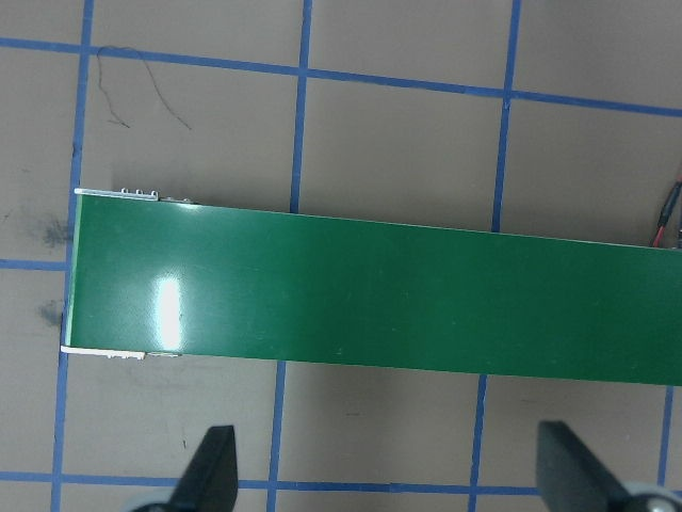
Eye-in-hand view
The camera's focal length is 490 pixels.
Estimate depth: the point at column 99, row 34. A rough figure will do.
21 inches
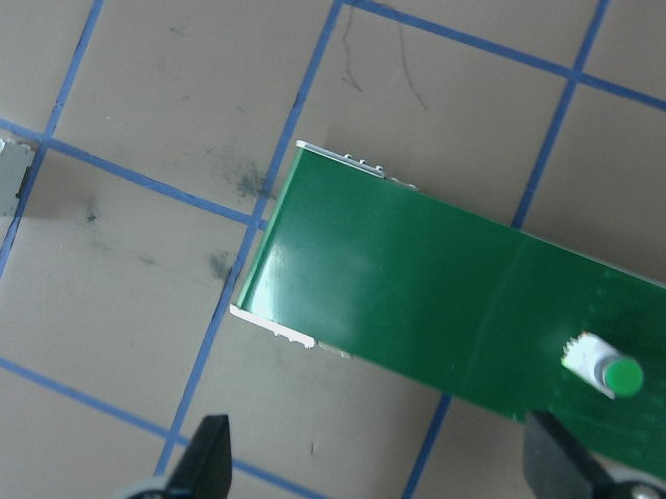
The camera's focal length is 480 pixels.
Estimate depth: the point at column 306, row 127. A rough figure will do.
19 inches
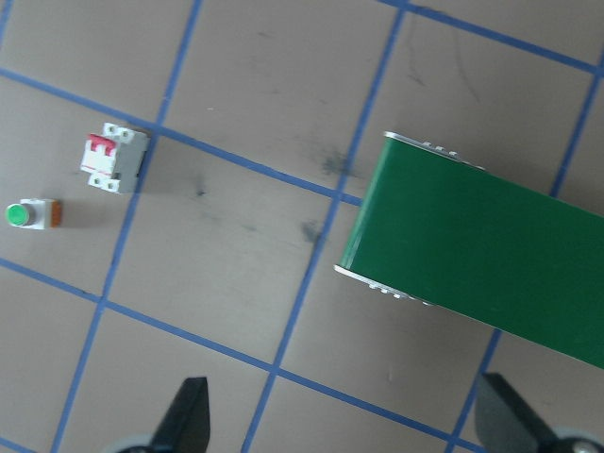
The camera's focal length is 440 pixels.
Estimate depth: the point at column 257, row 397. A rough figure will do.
22 inches
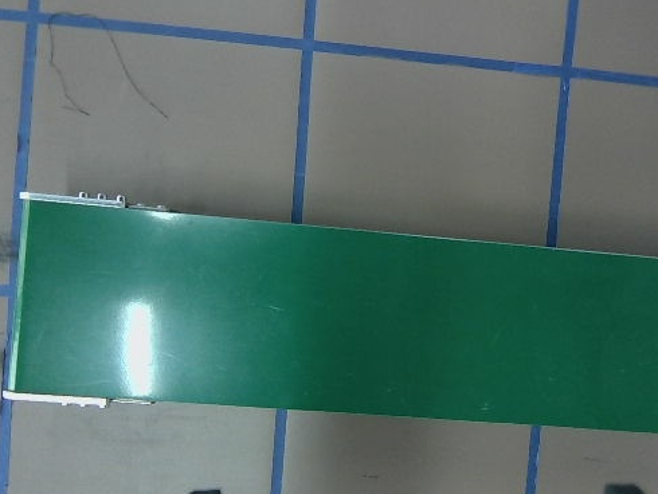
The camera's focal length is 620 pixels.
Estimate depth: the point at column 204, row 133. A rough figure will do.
22 inches
